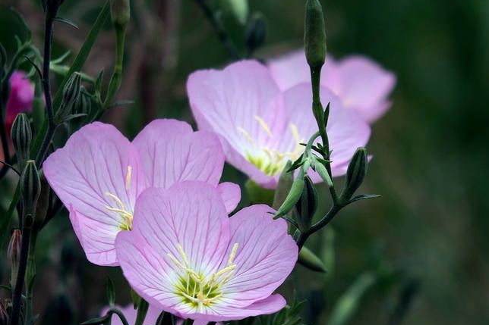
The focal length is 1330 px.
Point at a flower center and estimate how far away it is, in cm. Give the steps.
Location: (200, 282)
Edges: (174, 282), (231, 276)
Apparent span = √((231 - 174)² + (282 - 276)²) = 57 px
Real span ≈ 1.6 cm
Distance from the camera = focal length × real span / apparent span = 1330 × 1.6 / 57 = 37.3 cm
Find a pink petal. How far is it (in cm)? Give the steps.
Location: (96, 185)
Edges: (92, 124), (101, 264)
Apparent span = √((101 - 92)² + (264 - 124)²) = 140 px
Real span ≈ 3.8 cm
Distance from the camera = focal length × real span / apparent span = 1330 × 3.8 / 140 = 36.1 cm
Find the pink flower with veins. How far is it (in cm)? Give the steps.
Location: (127, 174)
Edges: (60, 198), (219, 145)
Apparent span = √((219 - 60)² + (198 - 145)²) = 168 px
Real span ≈ 4.6 cm
Distance from the camera = focal length × real span / apparent span = 1330 × 4.6 / 168 = 36.4 cm
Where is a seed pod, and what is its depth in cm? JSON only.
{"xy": [314, 32], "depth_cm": 36.3}
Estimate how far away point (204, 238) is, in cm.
36.0
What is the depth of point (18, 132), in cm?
34.6
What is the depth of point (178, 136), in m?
0.370
